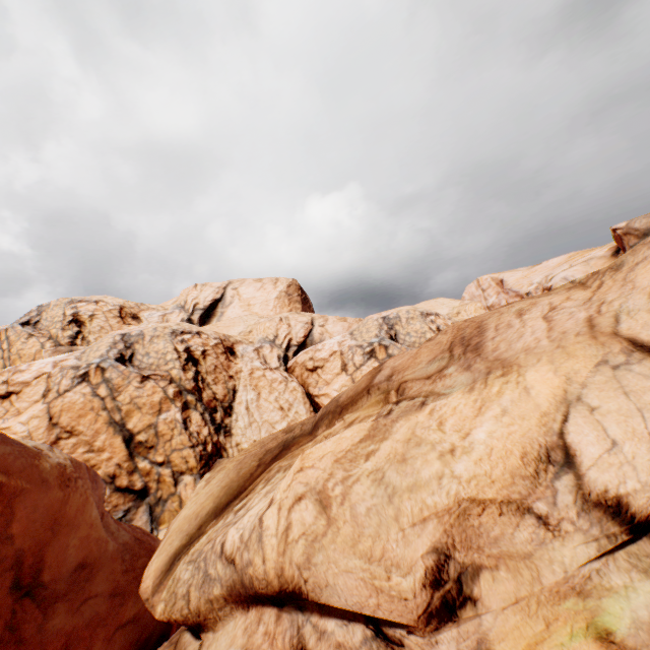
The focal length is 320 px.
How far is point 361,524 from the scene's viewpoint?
14.6 ft

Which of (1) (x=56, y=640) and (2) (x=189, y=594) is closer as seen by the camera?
(2) (x=189, y=594)

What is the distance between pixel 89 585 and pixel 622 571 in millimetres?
11708

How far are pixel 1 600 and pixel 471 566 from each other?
946 centimetres

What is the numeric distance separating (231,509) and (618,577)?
7001mm

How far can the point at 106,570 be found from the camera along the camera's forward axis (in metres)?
9.34

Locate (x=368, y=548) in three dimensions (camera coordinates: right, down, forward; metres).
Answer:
(0.57, 2.98, 4.32)

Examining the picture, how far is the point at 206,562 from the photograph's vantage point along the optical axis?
20.9 feet

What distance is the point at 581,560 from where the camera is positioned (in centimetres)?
407

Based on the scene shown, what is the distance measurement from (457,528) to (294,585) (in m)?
2.36

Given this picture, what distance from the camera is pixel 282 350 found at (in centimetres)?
4084

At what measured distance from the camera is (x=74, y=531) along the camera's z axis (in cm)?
871

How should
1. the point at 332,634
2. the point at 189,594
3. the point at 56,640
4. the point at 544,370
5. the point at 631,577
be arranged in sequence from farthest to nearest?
the point at 56,640
the point at 189,594
the point at 544,370
the point at 332,634
the point at 631,577

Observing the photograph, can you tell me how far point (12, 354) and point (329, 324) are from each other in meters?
61.4

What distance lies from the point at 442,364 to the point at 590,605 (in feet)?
16.2

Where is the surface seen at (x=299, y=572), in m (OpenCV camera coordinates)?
(-0.35, 3.31, 4.36)

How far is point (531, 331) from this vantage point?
272 inches

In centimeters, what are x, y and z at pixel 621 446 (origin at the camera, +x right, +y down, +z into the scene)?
(398, 163, 437)

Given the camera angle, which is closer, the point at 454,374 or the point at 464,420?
the point at 464,420

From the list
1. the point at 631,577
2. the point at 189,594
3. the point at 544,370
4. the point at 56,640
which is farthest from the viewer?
the point at 56,640

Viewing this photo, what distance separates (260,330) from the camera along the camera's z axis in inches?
1670

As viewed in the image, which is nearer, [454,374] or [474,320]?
[454,374]

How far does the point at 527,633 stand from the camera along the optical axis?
4.04 meters
